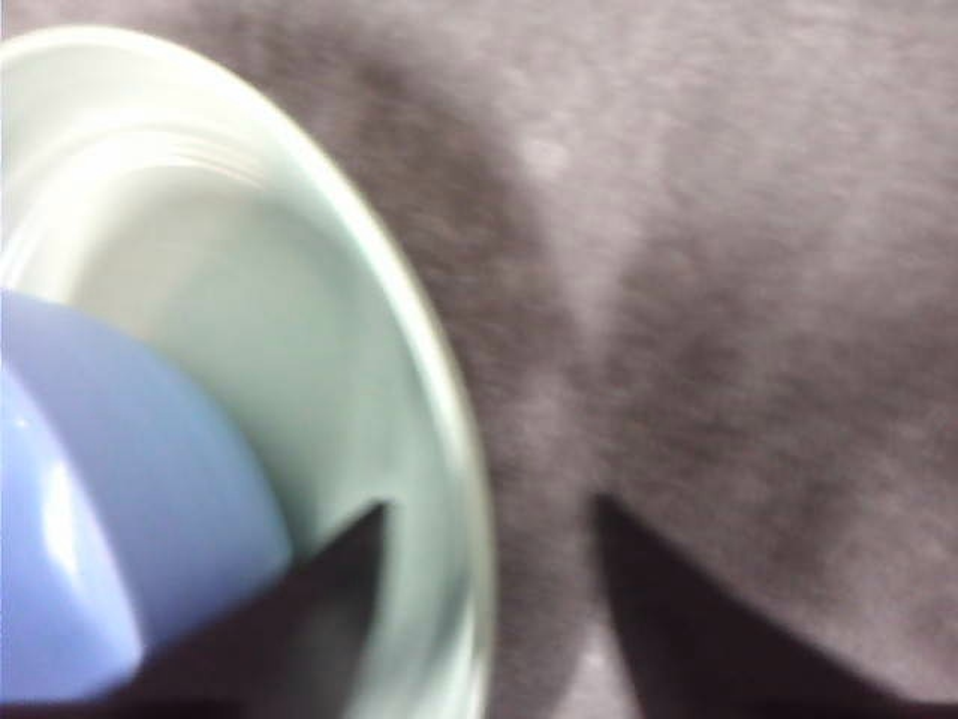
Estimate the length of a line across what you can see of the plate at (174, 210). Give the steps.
Actual span ≈ 15.8 cm
Opposite edges: (18, 39), (492, 627)
Span in the image = √((492 - 18)² + (627 - 39)²) = 755 px
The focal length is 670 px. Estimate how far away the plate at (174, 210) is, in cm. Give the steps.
Distance = focal length · actual span / span in the image = 670 · 15.8 / 755 = 14.0 cm
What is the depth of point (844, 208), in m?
0.10
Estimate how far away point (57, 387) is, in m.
0.10
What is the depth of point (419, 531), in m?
0.14
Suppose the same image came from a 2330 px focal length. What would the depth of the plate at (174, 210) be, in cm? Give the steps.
Distance = focal length · actual span / span in the image = 2330 · 15.8 / 755 = 48.8 cm
